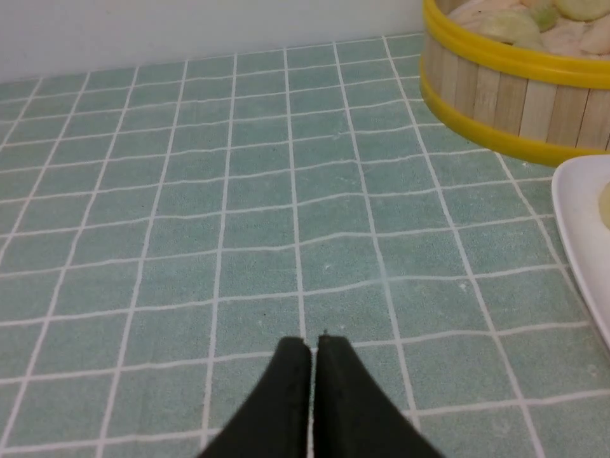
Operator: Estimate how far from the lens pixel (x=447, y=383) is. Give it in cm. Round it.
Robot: 26 centimetres
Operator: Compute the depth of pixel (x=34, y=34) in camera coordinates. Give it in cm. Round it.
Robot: 53 centimetres
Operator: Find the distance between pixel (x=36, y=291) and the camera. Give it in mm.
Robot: 329 millimetres
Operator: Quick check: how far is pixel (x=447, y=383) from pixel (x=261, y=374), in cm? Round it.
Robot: 9 centimetres
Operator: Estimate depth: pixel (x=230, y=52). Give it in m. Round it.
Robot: 0.56 metres
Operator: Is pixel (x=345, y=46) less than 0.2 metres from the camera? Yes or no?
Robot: No
